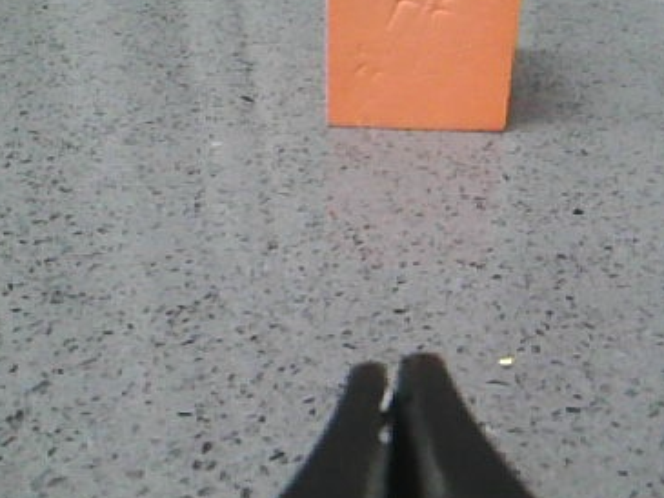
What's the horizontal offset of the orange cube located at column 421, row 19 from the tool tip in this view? Right: 0.5 cm
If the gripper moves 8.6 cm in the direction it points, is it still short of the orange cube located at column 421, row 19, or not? Yes
